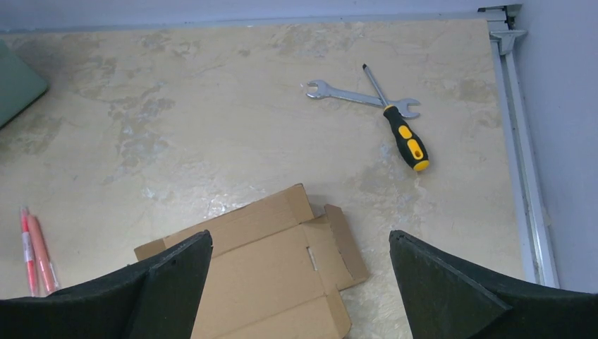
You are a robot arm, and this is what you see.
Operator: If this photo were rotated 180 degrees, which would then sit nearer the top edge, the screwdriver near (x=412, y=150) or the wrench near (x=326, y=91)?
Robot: the screwdriver
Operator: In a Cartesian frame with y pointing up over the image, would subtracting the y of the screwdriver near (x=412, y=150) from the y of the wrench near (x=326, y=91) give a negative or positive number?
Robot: positive
